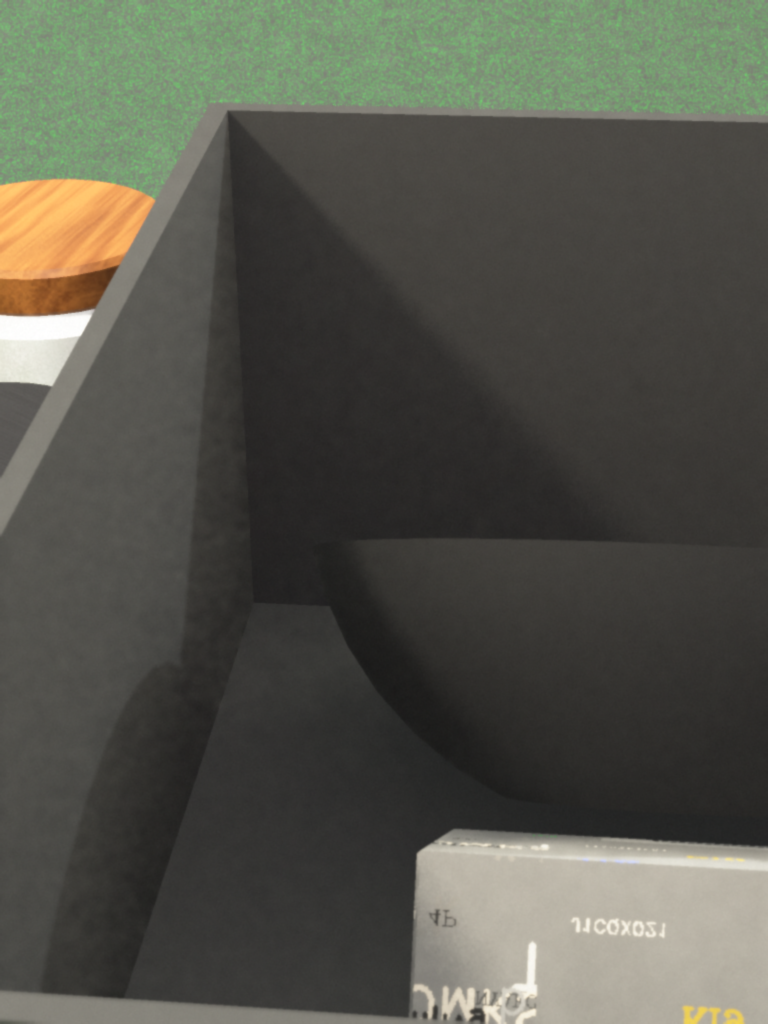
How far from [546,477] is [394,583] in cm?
16.9

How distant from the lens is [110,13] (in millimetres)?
4563

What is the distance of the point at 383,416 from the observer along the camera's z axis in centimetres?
73.3

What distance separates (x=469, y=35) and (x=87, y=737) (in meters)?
3.967

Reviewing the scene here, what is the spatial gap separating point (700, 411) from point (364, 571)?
172 millimetres

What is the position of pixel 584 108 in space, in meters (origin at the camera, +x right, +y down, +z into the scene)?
(0.340, -0.685, 4.034)

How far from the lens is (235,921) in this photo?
2.061 feet

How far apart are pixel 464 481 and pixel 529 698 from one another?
0.184 m

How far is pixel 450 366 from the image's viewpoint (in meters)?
0.722

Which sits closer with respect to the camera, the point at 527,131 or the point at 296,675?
the point at 527,131

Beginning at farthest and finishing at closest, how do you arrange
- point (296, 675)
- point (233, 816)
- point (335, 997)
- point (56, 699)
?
point (296, 675) → point (233, 816) → point (335, 997) → point (56, 699)

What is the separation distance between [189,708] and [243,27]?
3924 mm

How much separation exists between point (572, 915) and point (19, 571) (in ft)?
0.462

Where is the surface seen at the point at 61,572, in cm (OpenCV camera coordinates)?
(-7.1, 1.3, 52.1)

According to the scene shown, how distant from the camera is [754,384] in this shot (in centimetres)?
71.3

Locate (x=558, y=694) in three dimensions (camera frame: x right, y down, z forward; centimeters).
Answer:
(4.1, 4.3, 56.0)

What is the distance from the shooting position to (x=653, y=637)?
0.545 m

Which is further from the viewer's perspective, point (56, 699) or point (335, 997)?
point (335, 997)

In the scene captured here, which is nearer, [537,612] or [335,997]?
[537,612]

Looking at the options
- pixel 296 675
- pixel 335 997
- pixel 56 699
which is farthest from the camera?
pixel 296 675

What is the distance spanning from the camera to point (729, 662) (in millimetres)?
546

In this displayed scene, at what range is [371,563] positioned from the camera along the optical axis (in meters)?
0.583

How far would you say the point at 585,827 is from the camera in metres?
0.662
